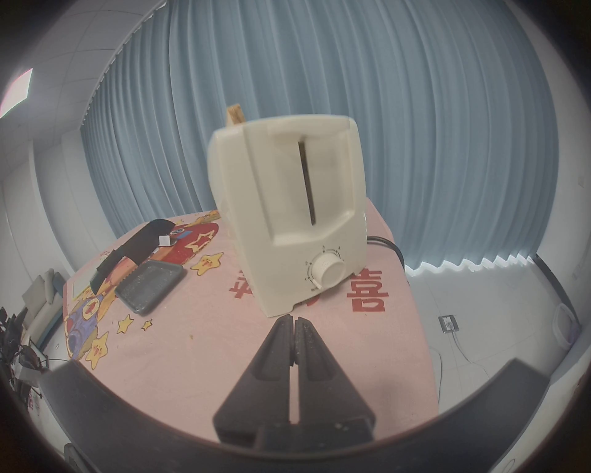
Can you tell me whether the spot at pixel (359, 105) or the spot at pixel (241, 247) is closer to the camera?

the spot at pixel (241, 247)

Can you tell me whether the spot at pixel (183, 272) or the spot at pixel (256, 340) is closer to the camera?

the spot at pixel (256, 340)

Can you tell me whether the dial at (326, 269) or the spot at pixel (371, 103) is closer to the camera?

the dial at (326, 269)

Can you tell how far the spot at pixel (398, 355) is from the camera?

roughly 9.2cm

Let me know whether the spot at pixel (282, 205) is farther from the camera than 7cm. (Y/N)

Y

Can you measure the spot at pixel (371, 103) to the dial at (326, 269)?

roughly 93.7cm

